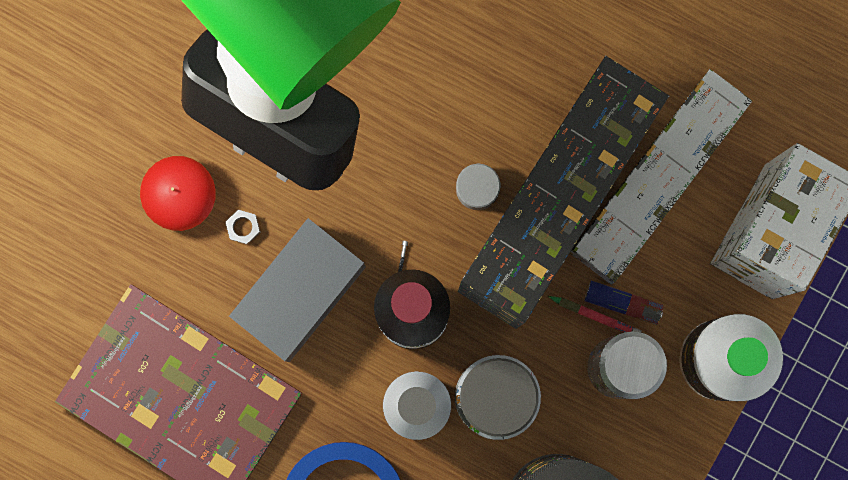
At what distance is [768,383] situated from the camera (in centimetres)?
168.6

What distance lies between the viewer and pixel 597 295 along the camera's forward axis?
1.791m

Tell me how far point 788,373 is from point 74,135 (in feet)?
3.966

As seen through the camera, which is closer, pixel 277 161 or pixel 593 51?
pixel 277 161

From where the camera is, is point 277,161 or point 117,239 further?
point 117,239

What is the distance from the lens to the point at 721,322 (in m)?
1.692

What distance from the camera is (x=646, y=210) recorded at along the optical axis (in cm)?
177.6

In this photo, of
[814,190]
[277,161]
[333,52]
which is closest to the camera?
[333,52]

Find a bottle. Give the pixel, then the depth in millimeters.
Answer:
[417,405], 1668 millimeters

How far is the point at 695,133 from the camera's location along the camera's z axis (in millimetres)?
1781

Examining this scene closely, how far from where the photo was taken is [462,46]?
182.5cm

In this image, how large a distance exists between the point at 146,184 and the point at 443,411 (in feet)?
1.032

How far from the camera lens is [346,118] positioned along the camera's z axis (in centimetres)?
147.7

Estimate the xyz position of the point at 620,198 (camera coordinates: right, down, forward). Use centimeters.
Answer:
(16.4, -3.5, 177.7)

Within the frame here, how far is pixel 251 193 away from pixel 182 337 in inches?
5.38

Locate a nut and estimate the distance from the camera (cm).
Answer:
[254, 227], 180.0 cm

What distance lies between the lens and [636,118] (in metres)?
1.651

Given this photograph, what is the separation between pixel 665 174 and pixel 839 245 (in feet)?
3.314

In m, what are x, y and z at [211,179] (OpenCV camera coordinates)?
(-0.178, -0.051, 1.781)
